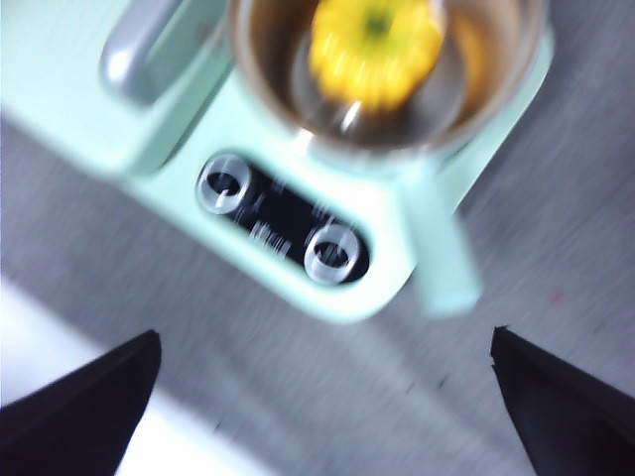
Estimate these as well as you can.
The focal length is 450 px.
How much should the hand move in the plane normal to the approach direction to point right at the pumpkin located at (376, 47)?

1.1 inches right; 3.2 inches up

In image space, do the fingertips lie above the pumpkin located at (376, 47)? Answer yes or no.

no

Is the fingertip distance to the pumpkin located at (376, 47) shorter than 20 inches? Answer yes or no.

yes

